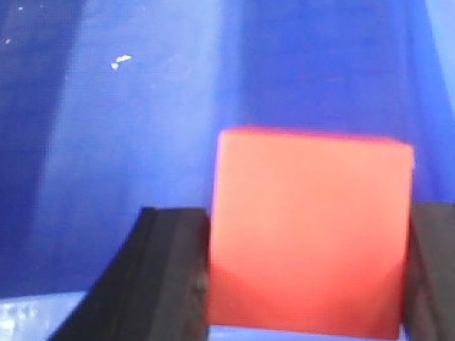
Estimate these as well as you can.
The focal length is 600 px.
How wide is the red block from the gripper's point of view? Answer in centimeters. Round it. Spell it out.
three centimetres
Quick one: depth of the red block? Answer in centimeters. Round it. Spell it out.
eleven centimetres
